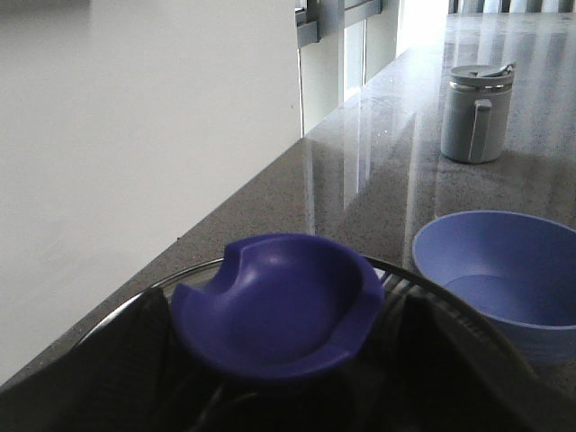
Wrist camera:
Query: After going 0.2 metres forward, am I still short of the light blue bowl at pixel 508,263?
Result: Yes
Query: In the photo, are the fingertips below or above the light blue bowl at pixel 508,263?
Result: Below
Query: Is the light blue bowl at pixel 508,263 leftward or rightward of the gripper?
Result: Right
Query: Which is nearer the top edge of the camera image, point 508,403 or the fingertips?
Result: The fingertips
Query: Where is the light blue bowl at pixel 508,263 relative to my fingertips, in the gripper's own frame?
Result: Right: 0.203 metres, down: 0.126 metres and forward: 0.259 metres
